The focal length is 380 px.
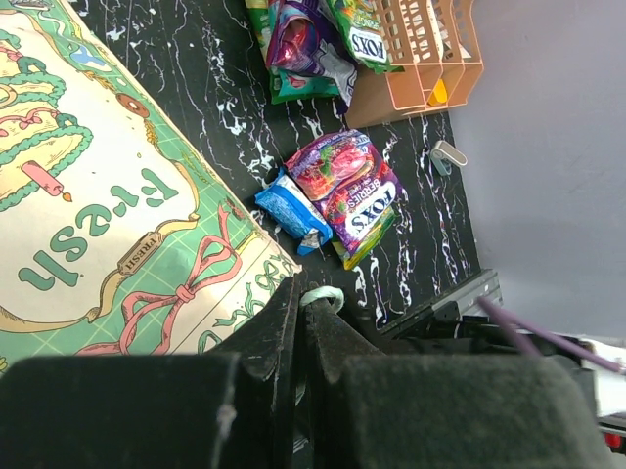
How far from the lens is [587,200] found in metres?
0.69

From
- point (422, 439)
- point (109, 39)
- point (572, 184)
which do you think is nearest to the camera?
point (422, 439)

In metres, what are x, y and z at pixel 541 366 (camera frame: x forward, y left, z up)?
(0.033, -0.020, -0.011)

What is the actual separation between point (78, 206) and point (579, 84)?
79.7 cm

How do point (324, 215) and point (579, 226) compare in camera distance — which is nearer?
point (324, 215)

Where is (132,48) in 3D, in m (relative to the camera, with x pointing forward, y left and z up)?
(0.386, 0.177, 0.192)

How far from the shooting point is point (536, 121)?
71.9cm

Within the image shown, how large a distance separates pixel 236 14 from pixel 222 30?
1.41 inches

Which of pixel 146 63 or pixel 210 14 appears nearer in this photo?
pixel 146 63

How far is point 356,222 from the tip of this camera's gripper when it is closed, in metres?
0.37

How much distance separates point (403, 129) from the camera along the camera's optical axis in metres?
0.68

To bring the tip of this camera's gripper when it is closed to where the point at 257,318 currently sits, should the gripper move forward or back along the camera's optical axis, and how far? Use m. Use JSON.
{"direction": "back", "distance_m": 0.048}

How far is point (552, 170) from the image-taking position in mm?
721

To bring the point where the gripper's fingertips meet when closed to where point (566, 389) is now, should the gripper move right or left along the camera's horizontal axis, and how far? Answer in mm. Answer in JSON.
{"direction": "right", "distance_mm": 23}

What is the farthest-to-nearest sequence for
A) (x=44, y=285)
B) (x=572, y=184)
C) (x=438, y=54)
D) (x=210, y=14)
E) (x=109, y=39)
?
(x=572, y=184) > (x=438, y=54) > (x=210, y=14) > (x=109, y=39) > (x=44, y=285)

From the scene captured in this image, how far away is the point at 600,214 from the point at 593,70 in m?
0.25

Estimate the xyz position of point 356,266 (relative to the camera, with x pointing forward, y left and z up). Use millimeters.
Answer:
(567, -74, -43)

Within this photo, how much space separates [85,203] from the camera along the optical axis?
0.610 ft

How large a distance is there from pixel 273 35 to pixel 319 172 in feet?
0.54

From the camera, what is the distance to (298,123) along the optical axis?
522mm

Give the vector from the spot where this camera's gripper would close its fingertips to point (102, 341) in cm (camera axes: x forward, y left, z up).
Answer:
(3.1, 9.5, -3.1)

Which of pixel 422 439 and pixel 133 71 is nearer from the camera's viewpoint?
pixel 422 439

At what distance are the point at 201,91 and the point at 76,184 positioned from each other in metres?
0.28

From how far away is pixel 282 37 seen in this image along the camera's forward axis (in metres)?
0.43

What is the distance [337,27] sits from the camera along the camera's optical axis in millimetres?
425

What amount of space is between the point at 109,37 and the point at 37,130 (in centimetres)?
24.1

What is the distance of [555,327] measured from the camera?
78.8cm
